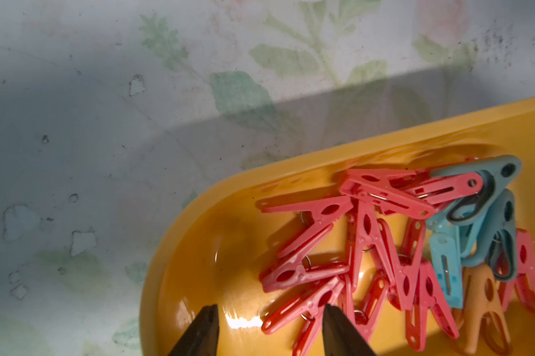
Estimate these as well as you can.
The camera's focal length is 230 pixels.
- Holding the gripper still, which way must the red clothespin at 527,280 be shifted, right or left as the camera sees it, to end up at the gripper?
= left
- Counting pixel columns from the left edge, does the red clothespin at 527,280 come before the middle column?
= no
